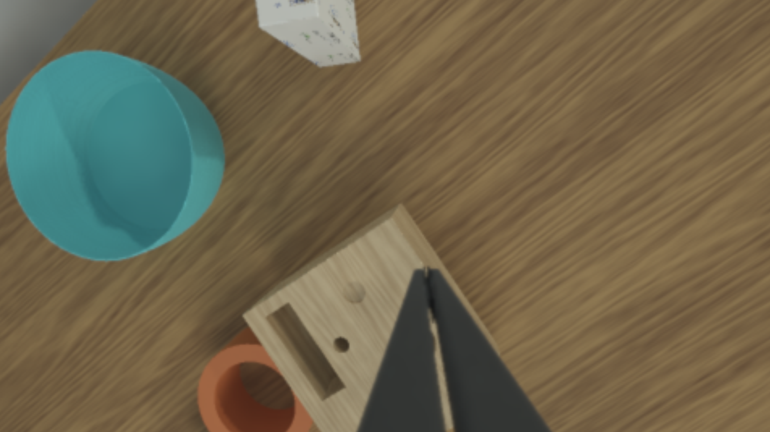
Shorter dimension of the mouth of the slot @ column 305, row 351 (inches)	1 in
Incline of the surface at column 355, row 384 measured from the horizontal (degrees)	0°
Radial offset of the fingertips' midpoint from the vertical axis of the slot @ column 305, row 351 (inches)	6 in
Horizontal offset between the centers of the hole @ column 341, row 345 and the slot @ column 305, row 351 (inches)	1 in
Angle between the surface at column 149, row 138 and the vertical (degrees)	90°
